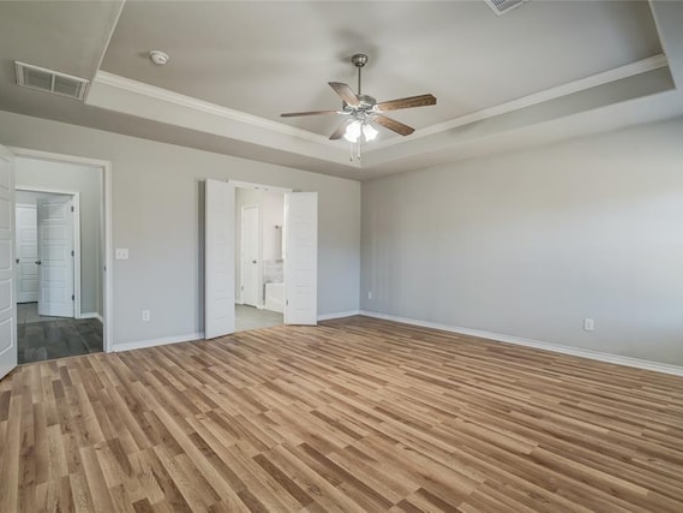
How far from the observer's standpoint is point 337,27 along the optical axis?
8.59 feet

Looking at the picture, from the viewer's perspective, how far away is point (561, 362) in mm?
3857

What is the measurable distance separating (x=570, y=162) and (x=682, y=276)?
1.65 meters

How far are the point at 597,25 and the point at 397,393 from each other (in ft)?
10.7

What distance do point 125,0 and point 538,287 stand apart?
16.1ft

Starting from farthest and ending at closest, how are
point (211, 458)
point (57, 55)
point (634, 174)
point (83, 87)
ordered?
point (634, 174) → point (83, 87) → point (57, 55) → point (211, 458)

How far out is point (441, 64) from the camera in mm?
3124

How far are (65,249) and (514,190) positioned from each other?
298 inches

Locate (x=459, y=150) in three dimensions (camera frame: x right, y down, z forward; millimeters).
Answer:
(1596, -1428, 4694)

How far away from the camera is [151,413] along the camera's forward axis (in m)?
2.63

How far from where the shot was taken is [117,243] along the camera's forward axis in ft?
13.9

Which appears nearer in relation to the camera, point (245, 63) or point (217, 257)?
point (245, 63)

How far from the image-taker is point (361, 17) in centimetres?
251

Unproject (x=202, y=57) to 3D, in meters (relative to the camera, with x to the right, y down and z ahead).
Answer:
(-1.19, -1.72, 3.04)

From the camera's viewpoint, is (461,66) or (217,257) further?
(217,257)

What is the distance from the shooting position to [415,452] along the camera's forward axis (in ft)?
6.98

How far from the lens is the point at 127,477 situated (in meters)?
1.91

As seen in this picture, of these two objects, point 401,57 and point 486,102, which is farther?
point 486,102

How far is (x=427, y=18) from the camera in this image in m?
2.51

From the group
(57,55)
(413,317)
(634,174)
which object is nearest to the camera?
(57,55)

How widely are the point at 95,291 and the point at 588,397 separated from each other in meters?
7.45

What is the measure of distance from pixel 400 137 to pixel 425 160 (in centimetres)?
53

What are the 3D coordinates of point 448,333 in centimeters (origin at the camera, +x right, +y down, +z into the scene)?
(161, 116, 523)
